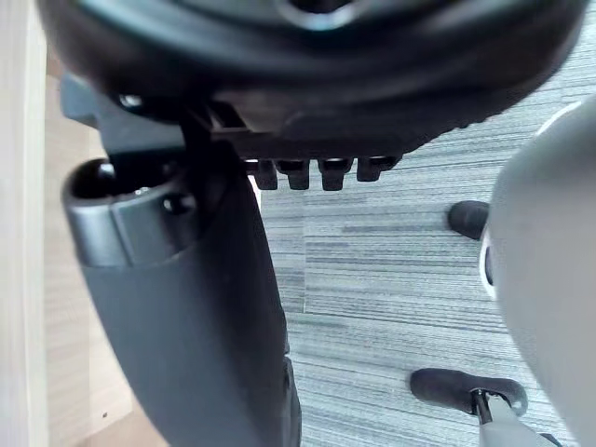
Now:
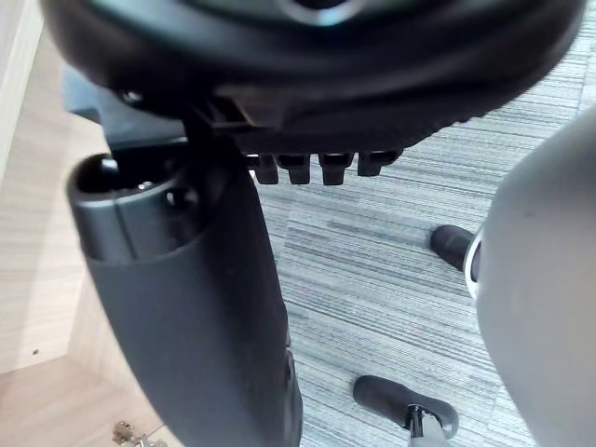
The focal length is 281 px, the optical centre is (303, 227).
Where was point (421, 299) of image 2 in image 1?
[455, 281]
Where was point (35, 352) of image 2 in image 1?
[105, 415]
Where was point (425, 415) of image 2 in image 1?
[490, 397]
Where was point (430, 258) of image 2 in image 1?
[453, 238]
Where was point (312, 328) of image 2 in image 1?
[354, 335]
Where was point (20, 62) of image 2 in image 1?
[32, 168]
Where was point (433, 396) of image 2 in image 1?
[494, 375]
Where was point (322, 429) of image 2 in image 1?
[390, 433]
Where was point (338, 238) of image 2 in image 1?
[356, 242]
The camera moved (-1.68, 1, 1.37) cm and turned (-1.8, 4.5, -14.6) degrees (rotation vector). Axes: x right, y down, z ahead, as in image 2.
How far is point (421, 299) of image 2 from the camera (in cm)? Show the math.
Match in image 1: (455, 281)
Lens distortion: small
Corrected for the turn = (455, 281) rotated by (1.8, -4.5, 14.6) degrees = (410, 302)
Disparity in x = 410 - 421 = -11 px
Pixels from centre = 410 - 303 = 107 px
Depth = (focal length * move right - pixels from centre * move ahead) / disparity = (281 * (-1.68) - 107 * 1.37) / (-11) = (-472.08 - 146.59) / (-11) = -618.67 / (-11) = 56.2 cm
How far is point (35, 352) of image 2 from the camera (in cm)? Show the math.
Match in image 1: (105, 415)
Lens distortion: small
Corrected for the turn = (105, 415) rotated by (1.8, -4.5, 14.6) degrees = (31, 354)
Disparity in x = 31 - 35 = -4 px, too small to triangulate
Estimated depth ≈ 63.6 cm
